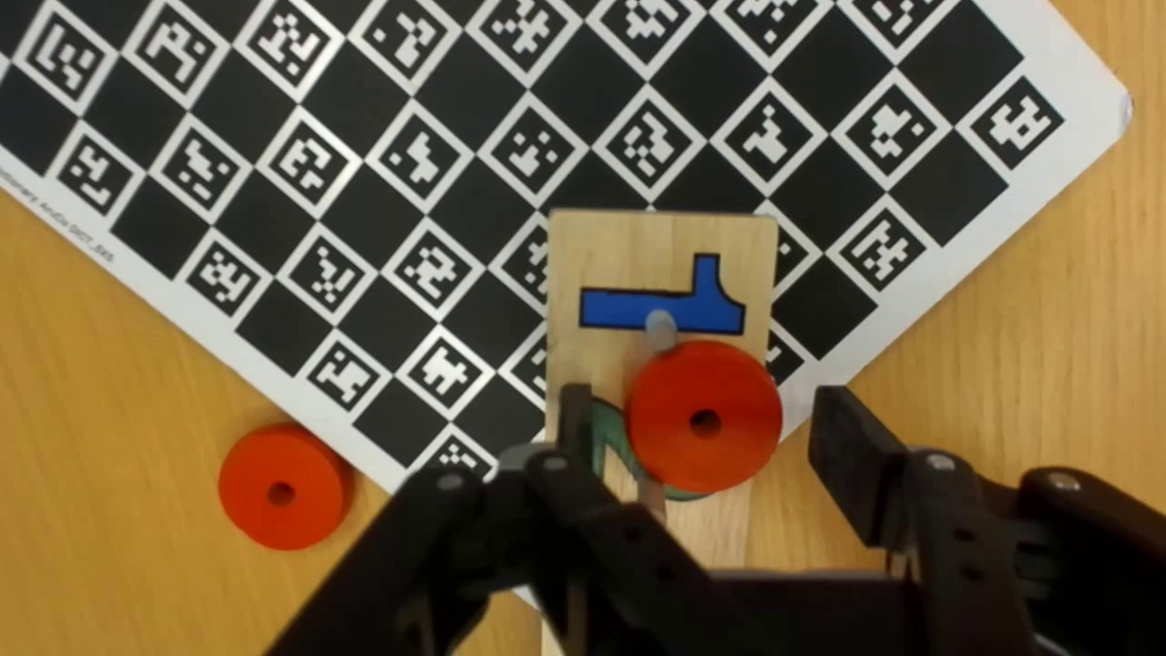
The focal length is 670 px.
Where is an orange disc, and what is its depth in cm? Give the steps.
Location: (702, 408)
Edges: (635, 451), (773, 382)
Apparent size = sqrt((773 - 635)^2 + (451 - 382)^2) = 154 px
Actual size: about 3.6 cm
Depth = focal length * actual size / apparent size = 670 * 3.6 / 154 = 15.7 cm
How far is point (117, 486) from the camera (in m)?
0.199
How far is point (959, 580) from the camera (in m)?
0.085
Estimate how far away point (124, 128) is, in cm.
16.7
